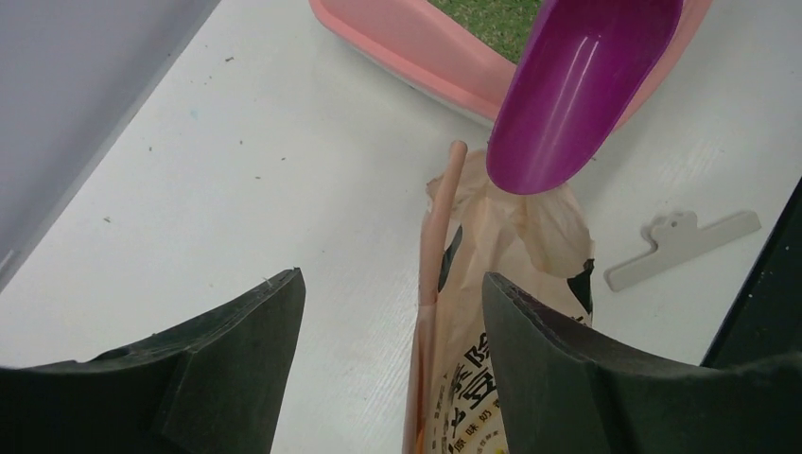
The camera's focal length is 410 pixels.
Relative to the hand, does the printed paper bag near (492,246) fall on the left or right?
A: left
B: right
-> B: right
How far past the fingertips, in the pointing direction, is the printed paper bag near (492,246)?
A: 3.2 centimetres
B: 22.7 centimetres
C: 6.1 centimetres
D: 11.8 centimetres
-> A: 3.2 centimetres
